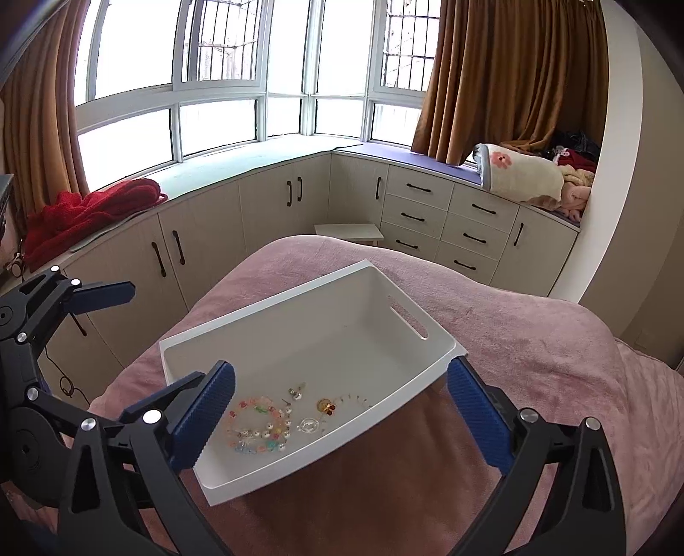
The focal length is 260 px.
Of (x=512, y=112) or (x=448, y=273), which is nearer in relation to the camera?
(x=448, y=273)

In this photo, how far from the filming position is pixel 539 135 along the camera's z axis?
3.350 ft

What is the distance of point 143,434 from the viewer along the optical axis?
0.05 metres

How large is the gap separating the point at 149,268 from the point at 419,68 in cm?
208.3

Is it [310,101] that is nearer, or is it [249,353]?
[249,353]

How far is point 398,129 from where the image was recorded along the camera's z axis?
1.70m

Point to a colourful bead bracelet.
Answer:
(257,427)

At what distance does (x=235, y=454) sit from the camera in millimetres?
241

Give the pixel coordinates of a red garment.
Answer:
(89, 209)

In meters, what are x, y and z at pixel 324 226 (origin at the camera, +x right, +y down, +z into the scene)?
(-0.099, -0.329, 1.456)

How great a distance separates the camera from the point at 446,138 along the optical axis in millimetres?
1357

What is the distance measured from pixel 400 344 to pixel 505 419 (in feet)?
0.94

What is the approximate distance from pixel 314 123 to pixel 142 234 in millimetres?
1836

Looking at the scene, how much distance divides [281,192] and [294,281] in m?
0.84

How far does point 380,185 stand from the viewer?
1361 millimetres

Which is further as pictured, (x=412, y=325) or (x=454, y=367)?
(x=412, y=325)

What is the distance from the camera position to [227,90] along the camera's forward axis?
1.16 metres

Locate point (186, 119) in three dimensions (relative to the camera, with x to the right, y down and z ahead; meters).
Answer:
(-0.888, -0.940, 1.081)

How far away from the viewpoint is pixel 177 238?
0.74 meters

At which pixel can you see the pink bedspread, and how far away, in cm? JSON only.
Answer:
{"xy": [534, 363], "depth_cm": 32.0}

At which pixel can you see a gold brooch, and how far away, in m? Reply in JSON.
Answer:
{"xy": [327, 406], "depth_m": 0.302}

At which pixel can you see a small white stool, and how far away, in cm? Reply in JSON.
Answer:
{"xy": [349, 232], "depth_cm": 142.6}

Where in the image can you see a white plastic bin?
(273, 294)
